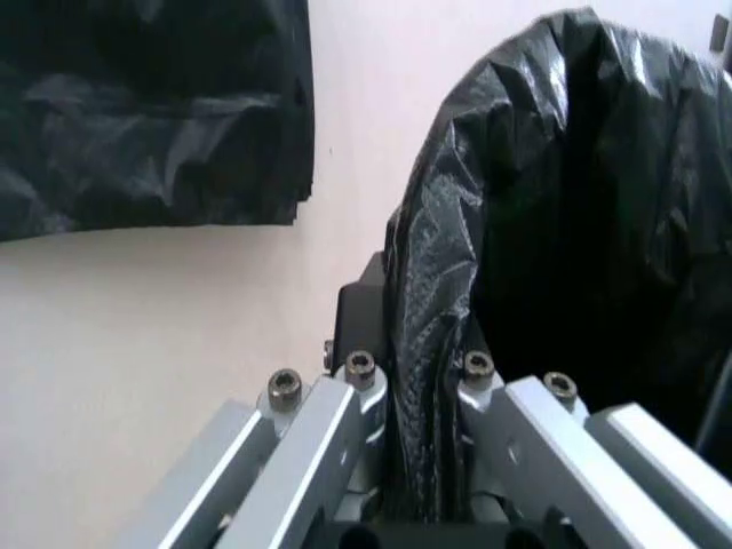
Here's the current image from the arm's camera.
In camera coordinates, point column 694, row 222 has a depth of 0.15 metres.
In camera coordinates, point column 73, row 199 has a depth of 0.31 metres.
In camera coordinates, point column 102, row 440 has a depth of 0.38 metres.
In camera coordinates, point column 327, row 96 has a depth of 0.47 metres.
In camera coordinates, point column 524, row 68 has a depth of 0.13 metres.
